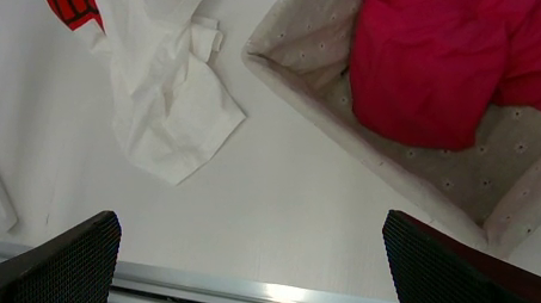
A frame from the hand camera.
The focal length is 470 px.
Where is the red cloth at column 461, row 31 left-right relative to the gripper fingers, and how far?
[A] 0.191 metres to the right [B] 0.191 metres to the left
A

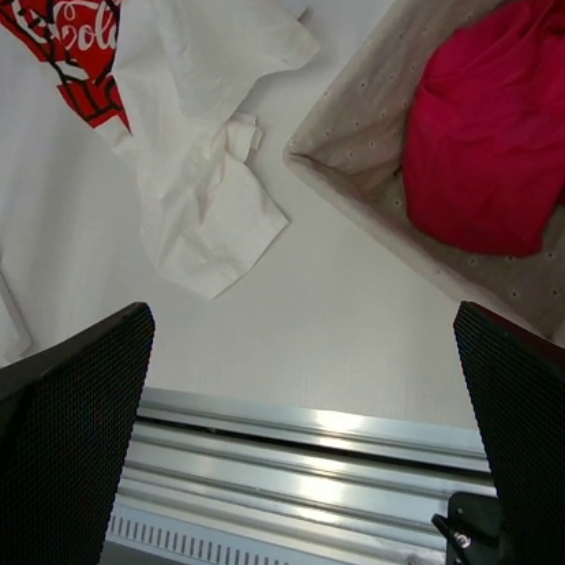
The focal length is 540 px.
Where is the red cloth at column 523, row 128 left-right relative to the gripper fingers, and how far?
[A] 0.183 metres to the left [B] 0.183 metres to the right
B

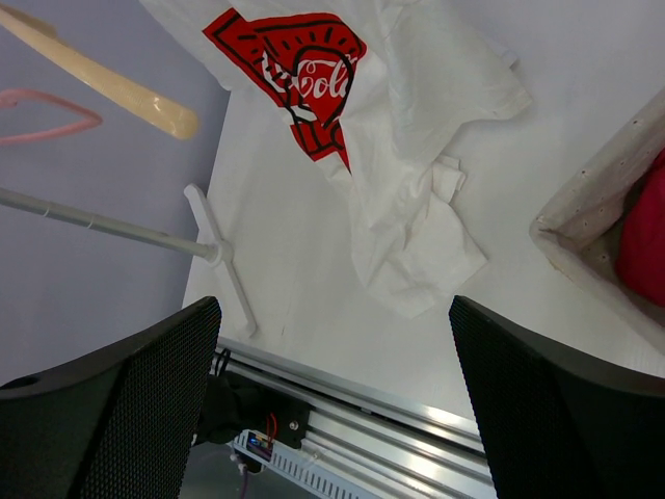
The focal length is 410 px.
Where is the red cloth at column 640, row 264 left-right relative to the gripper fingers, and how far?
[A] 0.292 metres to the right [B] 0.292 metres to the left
A

